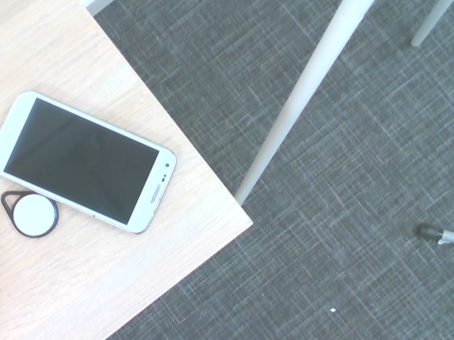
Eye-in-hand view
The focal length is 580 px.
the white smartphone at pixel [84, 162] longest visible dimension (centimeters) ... 13
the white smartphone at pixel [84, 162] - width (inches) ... 3
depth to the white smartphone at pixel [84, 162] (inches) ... 17
